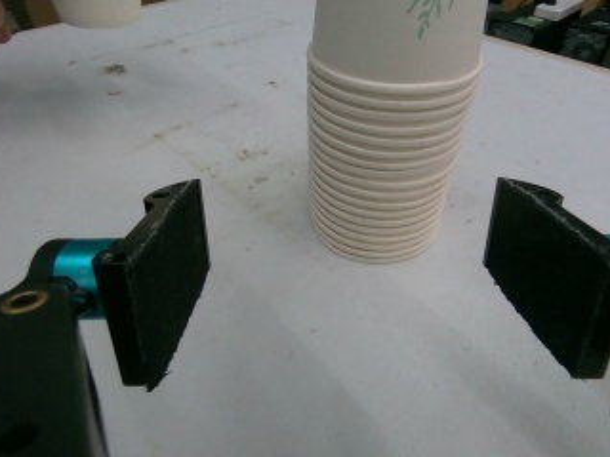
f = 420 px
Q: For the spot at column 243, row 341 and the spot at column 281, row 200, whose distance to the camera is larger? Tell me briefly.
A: The farther one is the spot at column 281, row 200.
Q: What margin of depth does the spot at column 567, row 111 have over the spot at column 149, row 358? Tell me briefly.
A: Approximately 246 mm.
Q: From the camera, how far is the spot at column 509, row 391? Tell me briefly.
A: 160 mm or so.
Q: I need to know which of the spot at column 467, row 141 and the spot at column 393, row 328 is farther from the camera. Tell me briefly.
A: The spot at column 467, row 141 is farther.
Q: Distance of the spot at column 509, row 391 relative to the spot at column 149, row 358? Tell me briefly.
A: Close to 143 mm.
